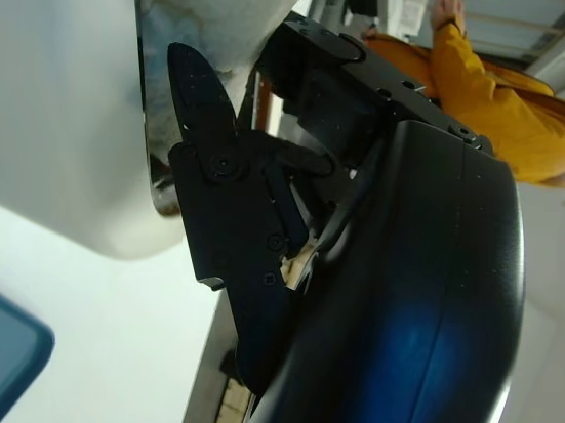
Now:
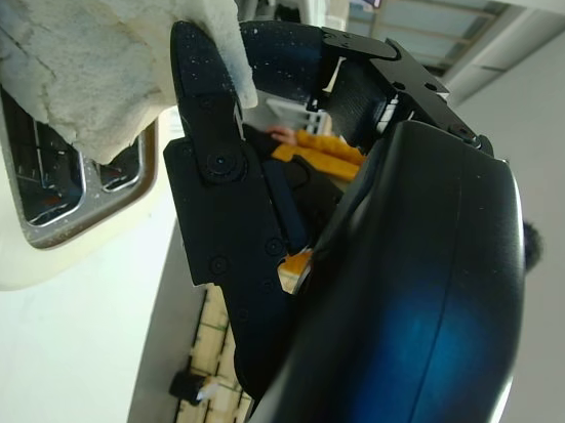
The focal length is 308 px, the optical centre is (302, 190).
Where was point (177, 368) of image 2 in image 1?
[229, 347]
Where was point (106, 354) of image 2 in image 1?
[179, 329]
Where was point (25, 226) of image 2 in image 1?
[150, 188]
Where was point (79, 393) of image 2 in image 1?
[153, 364]
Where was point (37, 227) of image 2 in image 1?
[160, 193]
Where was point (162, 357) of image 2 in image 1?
[216, 335]
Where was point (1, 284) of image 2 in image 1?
[121, 252]
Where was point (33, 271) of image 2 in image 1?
[153, 241]
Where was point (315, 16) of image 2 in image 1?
[393, 1]
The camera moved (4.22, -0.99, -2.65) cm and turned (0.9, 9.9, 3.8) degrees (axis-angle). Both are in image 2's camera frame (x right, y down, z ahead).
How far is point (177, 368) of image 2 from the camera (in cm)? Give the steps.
In image 1: (229, 347)
Lens distortion: small
Without the rotation = (229, 347) rotated by (-0.9, -9.9, -3.8) degrees = (181, 369)
Parallax in x = 181 − 177 = 4 px, too small to triangulate
Depth ≈ 309.1 cm
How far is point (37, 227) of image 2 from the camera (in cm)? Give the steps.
In image 1: (160, 193)
Lens distortion: small
Without the rotation = (160, 193) rotated by (-0.9, -9.9, -3.8) degrees = (90, 211)
Parallax in x = 90 − 37 = 53 px
Pixels from centre = 90 − 302 = -212 px
Depth = (focal length × move right − pixels from centre × move ahead) / parallax = (308 × 4.22 − (-212) × (-2.65)) / 53 = (1299.76 − 561.8) / 53 = 737.96 / 53 = 13.9 cm
